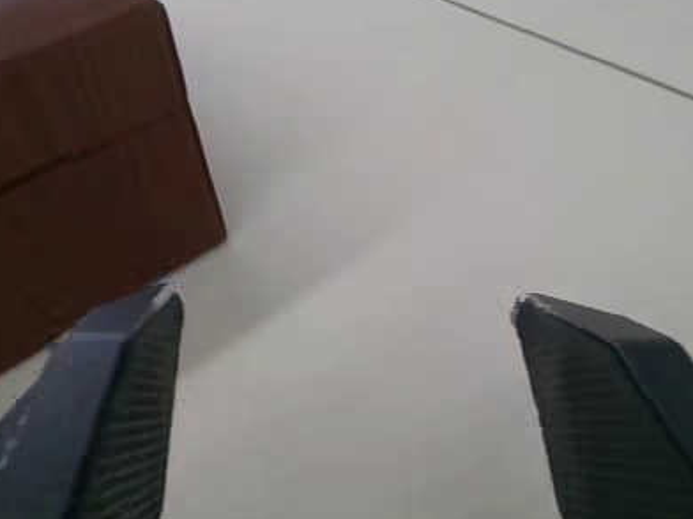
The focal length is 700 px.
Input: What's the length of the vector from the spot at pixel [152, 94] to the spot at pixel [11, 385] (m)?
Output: About 0.085 metres
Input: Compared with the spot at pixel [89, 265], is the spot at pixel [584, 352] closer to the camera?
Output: Yes
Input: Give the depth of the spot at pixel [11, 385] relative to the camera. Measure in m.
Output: About 0.175 metres
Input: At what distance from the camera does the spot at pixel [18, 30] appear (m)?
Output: About 0.142 metres
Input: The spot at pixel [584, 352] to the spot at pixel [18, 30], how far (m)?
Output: About 0.129 metres
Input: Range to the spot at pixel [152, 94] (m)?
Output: About 0.166 metres
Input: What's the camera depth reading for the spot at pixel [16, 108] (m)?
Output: About 0.143 metres
